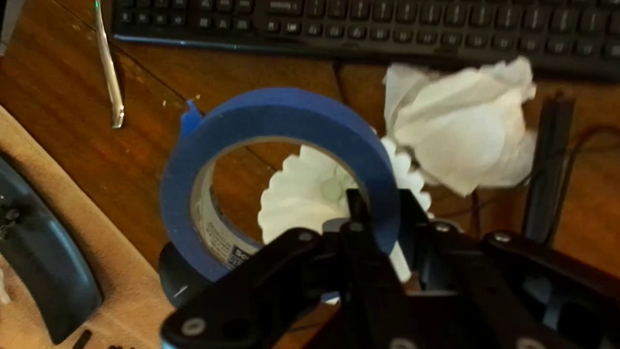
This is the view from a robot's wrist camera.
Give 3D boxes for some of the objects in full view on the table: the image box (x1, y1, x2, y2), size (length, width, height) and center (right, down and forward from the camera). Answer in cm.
- crumpled white tissue: [384, 57, 536, 196]; [11.3, 11.0, 4.6]; [12.2, -3.8, 29.6] cm

